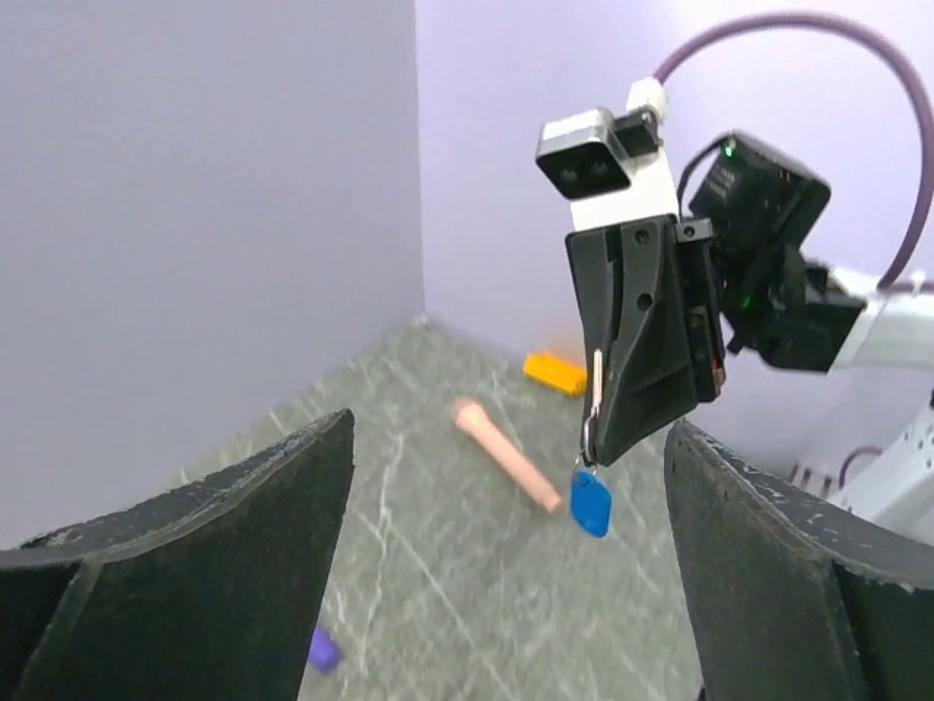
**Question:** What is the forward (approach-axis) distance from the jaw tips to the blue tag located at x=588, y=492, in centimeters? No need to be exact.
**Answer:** About 6cm.

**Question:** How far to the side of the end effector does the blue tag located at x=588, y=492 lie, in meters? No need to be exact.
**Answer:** 0.03m to the right.

